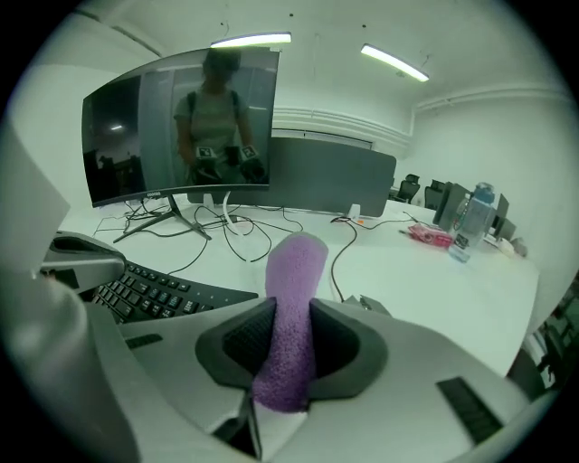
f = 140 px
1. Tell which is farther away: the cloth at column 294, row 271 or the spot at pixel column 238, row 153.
the spot at pixel column 238, row 153
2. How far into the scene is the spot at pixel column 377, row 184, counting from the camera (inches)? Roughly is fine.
17 inches
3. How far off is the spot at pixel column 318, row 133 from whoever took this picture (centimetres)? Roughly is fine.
280 centimetres
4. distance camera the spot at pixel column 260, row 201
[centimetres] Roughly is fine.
49 centimetres
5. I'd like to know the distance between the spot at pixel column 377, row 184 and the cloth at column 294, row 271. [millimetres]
480 millimetres
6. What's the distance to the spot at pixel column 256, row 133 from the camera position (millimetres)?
265 millimetres
